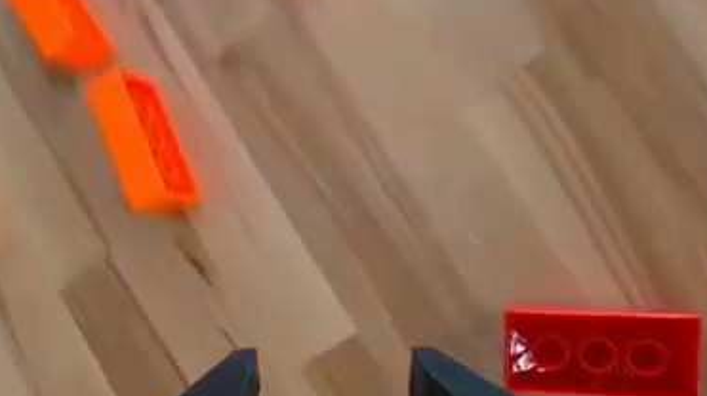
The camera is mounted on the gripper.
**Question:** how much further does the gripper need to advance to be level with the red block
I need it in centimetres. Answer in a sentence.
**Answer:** Counting only the direction the gripper points, the red block is ahead of the jaw tips by 10.1 cm.

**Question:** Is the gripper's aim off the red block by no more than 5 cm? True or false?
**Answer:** false

